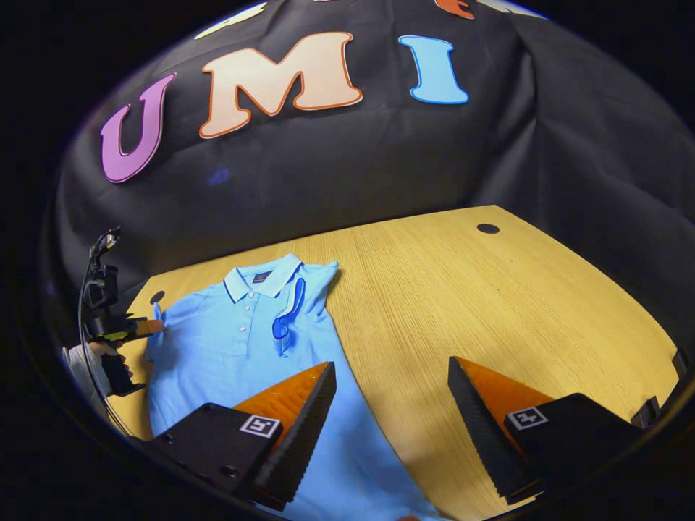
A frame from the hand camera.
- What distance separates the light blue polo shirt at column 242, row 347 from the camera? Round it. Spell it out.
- twenty-eight centimetres
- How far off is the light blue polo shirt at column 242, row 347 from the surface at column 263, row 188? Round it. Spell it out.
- thirty-seven centimetres
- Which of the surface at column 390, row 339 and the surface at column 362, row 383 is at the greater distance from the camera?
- the surface at column 390, row 339
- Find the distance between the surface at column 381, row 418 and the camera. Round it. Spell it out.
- seventeen centimetres
